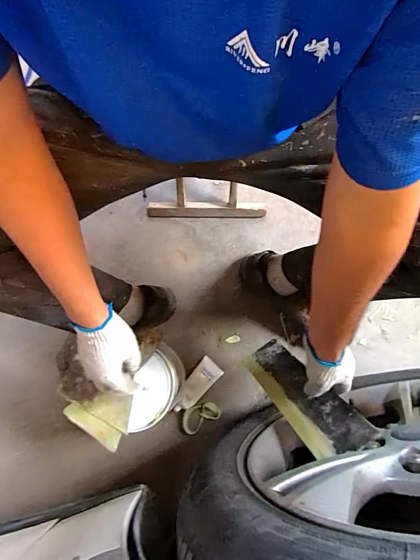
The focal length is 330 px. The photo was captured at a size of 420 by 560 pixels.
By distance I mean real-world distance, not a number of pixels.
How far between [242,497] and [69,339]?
1.671 ft

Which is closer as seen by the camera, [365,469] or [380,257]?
[380,257]

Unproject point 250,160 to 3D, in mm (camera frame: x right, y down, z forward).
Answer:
(51, -152, 414)

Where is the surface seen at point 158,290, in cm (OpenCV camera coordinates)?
(-10.7, 1.9, 69.4)

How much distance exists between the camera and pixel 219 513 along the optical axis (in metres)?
0.35

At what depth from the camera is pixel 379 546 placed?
0.26m

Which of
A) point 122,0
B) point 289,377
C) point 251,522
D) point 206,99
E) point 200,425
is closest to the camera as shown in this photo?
point 122,0

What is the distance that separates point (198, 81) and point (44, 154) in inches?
7.50

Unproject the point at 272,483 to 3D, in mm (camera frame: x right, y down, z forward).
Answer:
(71, 231, 398)

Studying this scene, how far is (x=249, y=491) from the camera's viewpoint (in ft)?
1.25

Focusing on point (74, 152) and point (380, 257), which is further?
point (74, 152)

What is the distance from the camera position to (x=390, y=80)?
0.20m

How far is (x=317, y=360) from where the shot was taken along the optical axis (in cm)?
48.8

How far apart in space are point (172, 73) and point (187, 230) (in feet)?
1.81

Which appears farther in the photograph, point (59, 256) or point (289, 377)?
point (289, 377)

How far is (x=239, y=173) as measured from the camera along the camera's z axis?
426 mm

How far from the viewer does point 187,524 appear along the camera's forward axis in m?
0.37

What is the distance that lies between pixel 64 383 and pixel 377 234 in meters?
0.56

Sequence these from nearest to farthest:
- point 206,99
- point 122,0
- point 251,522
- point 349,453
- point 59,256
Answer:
1. point 122,0
2. point 206,99
3. point 251,522
4. point 59,256
5. point 349,453

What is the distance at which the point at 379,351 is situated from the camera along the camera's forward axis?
32.01 inches

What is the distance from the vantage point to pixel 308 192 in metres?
0.44

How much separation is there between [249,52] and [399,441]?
477mm

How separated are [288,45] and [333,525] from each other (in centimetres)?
37.7
